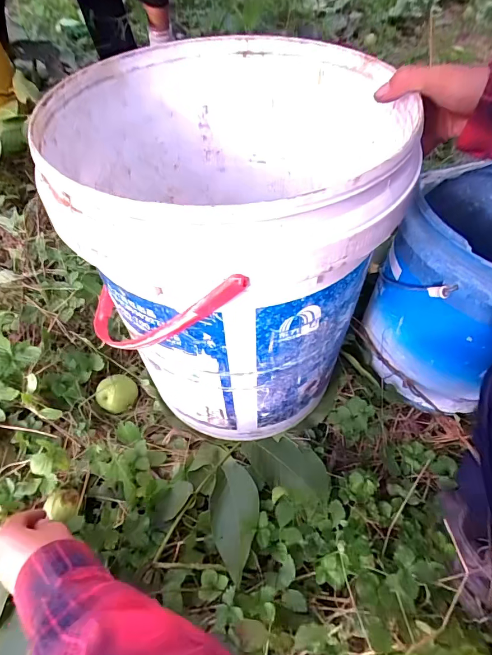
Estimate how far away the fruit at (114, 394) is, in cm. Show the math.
Endpoints: (95, 394), (138, 394)
Physical size ≈ 6.0 cm
Size in pixels = 138 − 95 = 43 px
Focal length ≈ 390 px
Distance = focal length × physical size ÷ size in pixels = 390 × 6.0 ÷ 43 = 54.4 cm
